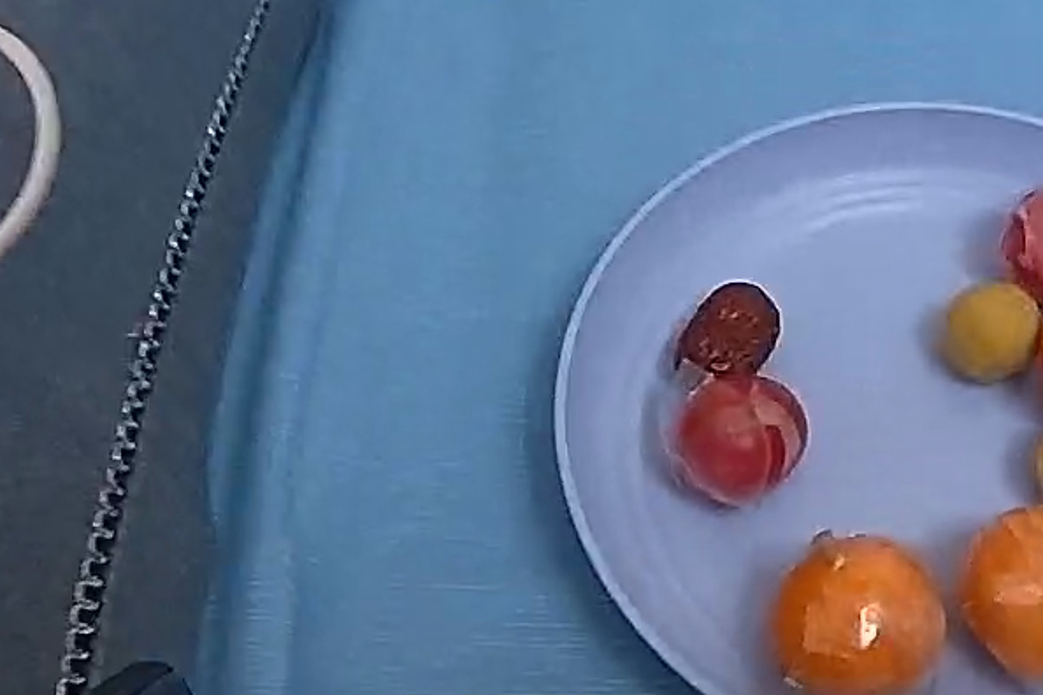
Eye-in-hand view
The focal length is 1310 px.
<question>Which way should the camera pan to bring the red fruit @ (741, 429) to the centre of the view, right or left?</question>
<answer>right</answer>
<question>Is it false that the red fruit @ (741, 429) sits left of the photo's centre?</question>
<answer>yes</answer>
